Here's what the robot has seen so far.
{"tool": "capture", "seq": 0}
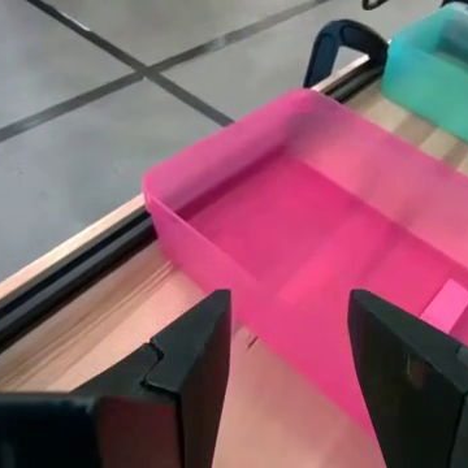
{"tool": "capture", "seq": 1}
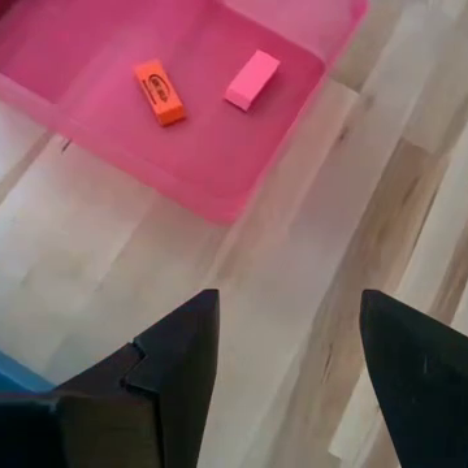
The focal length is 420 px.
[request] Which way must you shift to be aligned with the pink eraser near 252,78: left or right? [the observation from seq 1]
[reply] Left.
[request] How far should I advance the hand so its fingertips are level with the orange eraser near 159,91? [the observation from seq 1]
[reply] 9 inches.
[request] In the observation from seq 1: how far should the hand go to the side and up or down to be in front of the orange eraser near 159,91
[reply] 3 inches to the left and 2 inches up.
